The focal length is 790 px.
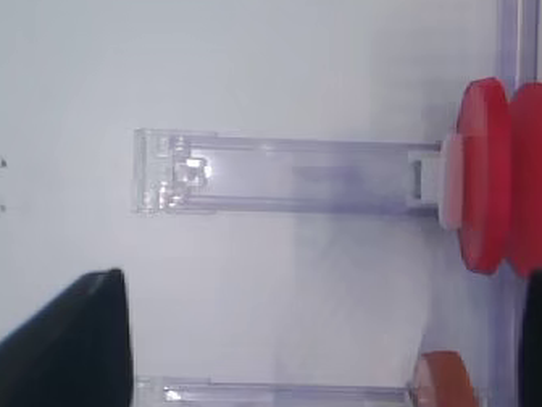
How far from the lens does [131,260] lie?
381 mm

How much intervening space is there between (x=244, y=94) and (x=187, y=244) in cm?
7.5

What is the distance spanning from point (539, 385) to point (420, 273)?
0.872 feet

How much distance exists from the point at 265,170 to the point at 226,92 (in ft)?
0.134

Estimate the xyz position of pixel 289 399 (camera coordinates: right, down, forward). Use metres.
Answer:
(0.009, 0.091, 0.382)

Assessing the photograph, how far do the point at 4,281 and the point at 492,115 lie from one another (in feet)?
0.780

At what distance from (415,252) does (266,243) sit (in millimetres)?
70

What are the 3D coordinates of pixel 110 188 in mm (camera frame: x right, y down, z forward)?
(-75, -8, 379)

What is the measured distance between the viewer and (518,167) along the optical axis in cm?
31.6

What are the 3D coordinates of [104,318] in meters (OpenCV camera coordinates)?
(-0.022, 0.015, 0.110)

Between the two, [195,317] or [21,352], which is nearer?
[21,352]

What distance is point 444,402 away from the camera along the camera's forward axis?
0.297 m

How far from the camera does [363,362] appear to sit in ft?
1.244

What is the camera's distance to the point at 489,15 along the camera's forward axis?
362 mm

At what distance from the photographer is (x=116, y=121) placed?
37.6cm

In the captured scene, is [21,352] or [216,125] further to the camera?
[216,125]

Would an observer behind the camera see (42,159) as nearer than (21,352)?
No

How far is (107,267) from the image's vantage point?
0.382 metres

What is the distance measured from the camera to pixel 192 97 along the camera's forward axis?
0.373m

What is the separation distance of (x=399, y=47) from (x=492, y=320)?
136mm

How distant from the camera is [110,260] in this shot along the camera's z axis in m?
0.382
